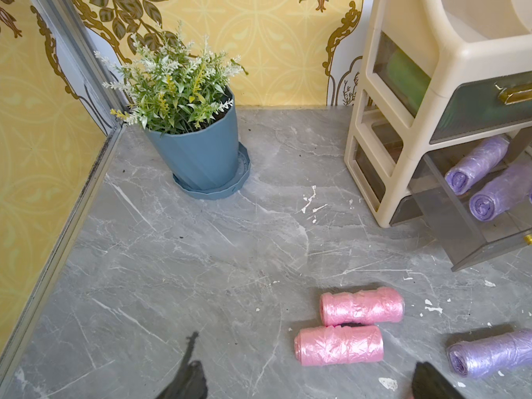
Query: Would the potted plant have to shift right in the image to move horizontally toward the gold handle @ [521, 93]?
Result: Yes.
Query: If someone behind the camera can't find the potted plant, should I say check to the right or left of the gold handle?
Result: Left.
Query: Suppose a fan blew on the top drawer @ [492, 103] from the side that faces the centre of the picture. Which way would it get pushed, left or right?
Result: Right.
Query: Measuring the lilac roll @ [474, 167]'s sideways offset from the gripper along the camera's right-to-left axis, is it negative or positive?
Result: Negative.
